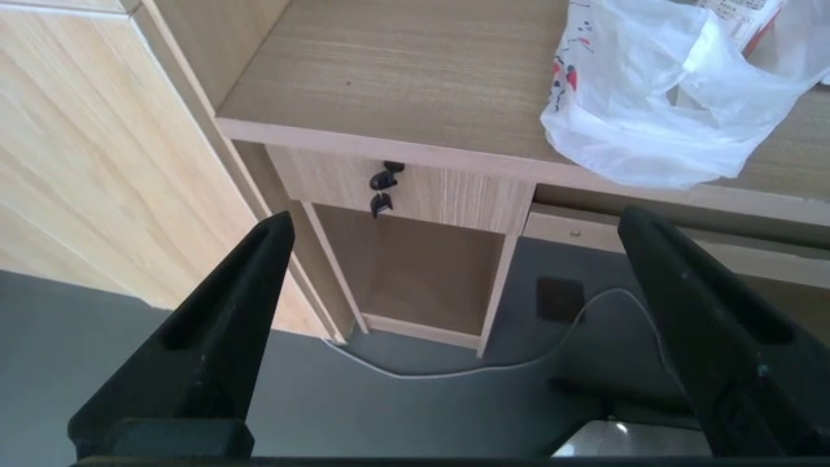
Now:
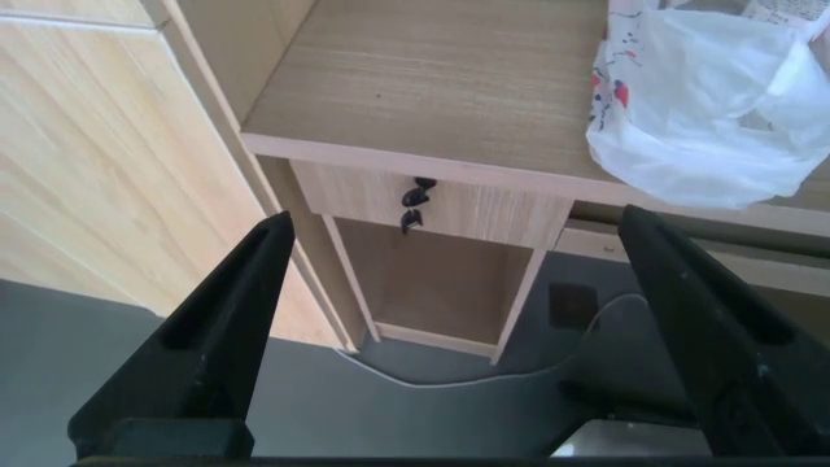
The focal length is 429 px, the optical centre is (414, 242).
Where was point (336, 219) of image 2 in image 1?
[315, 206]
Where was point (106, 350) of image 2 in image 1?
[100, 340]
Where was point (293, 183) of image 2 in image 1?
[270, 168]
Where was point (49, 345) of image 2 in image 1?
[45, 334]
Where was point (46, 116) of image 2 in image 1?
[30, 100]
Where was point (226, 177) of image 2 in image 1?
[204, 161]
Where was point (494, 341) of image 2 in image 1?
[478, 333]
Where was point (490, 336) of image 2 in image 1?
[475, 327]
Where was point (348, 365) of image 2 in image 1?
[336, 356]
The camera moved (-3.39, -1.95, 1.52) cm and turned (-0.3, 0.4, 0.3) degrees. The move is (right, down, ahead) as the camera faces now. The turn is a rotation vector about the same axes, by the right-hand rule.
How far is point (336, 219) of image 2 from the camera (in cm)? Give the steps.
In image 1: (315, 206)
Lens distortion: small
Without the rotation = (315, 206) rotated by (0.3, -0.4, -0.3) degrees = (312, 204)
Shift in x = 312 - 336 = -24 px
Pixels from centre = 312 - 414 = -102 px
Depth = (focal length * move right - pixels from centre * move ahead) / shift = (429 * (-3.39) - (-102) * 1.52) / (-24) = (-1454.31 - (-155.04)) / (-24) = -1299.27 / (-24) = 54.1 cm
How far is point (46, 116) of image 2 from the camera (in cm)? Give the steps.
In image 1: (30, 100)
Lens distortion: small
Without the rotation = (30, 100) rotated by (0.3, -0.4, -0.3) degrees = (23, 99)
Shift in x = 23 - 46 = -23 px
Pixels from centre = 23 - 414 = -391 px
Depth = (focal length * move right - pixels from centre * move ahead) / shift = (429 * (-3.39) - (-391) * 1.52) / (-23) = (-1454.31 - (-594.32)) / (-23) = -859.99 / (-23) = 37.4 cm
